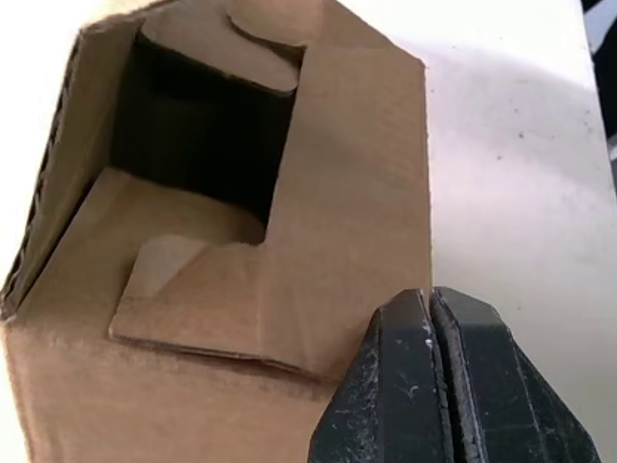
I want to know how far pixel [141, 281] is from the camera.
=> About 0.094 metres.
Between pixel [512, 239] and pixel [282, 306], which is further from where the shot was taken?
=> Pixel [512, 239].
Let me check the distance from pixel [512, 239] to pixel [282, 306].
=> About 0.149 metres.
What distance separates pixel [355, 250] from pixel [141, 281]?
=> About 0.036 metres.
